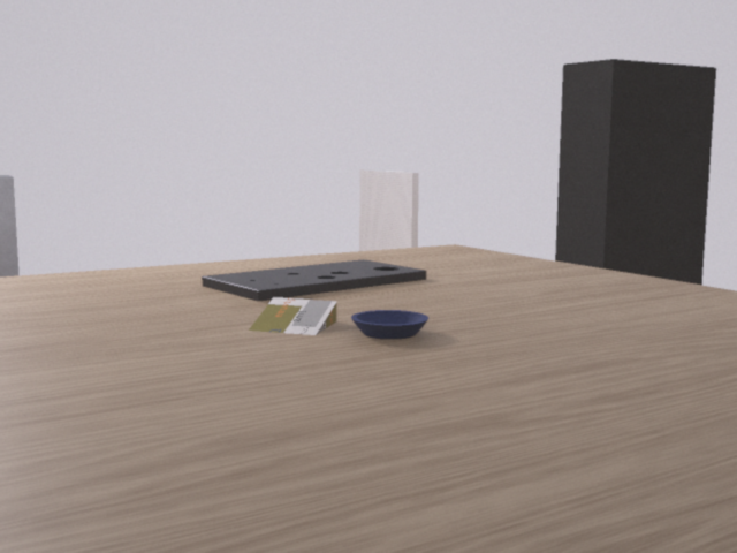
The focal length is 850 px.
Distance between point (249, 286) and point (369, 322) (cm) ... 18.5
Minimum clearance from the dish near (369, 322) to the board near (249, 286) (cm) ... 15.1
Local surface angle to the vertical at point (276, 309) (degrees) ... 72
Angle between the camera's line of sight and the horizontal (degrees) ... 9
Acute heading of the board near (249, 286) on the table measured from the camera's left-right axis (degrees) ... 39
